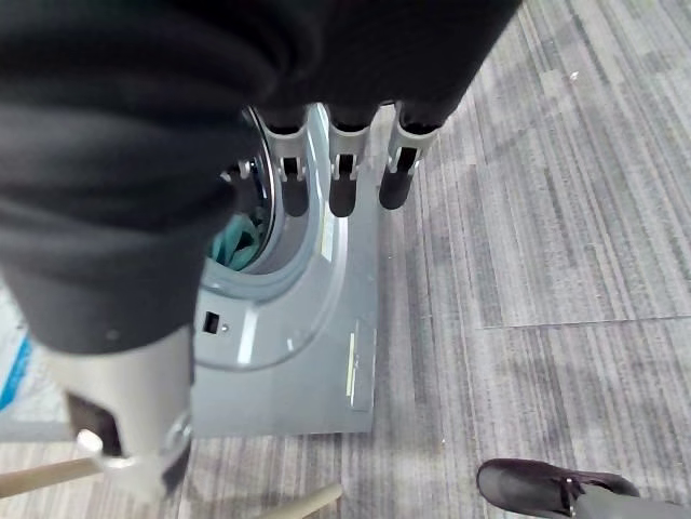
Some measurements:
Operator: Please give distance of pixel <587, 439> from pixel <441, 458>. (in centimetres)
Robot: The segment joining pixel <587, 439> and pixel <441, 458> has a length of 19.7 cm.
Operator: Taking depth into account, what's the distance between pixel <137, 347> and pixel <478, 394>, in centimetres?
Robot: As the crow flies, pixel <137, 347> to pixel <478, 394> is 54.3 cm.
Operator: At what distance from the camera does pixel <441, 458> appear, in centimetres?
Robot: In camera coordinates, pixel <441, 458> has a depth of 51.0 cm.
